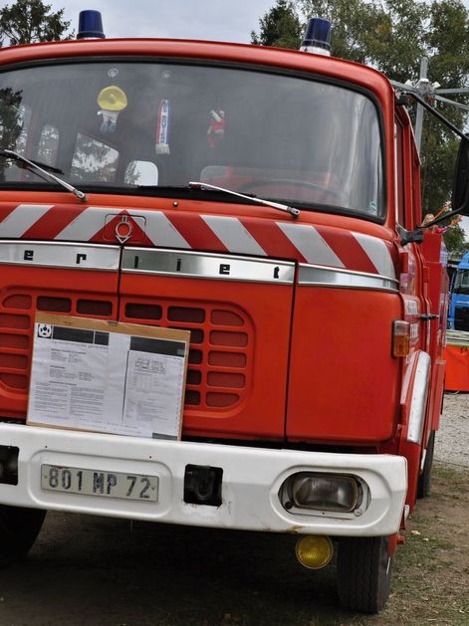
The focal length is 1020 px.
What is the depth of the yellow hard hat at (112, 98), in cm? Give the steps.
Endpoints: (96, 98), (127, 98)
Real size: about 13.3 cm
Size in pixels = 127 - 96 = 31 px
Depth = focal length * real size / size in pixels = 1020 * 13.3 / 31 = 437.6 cm
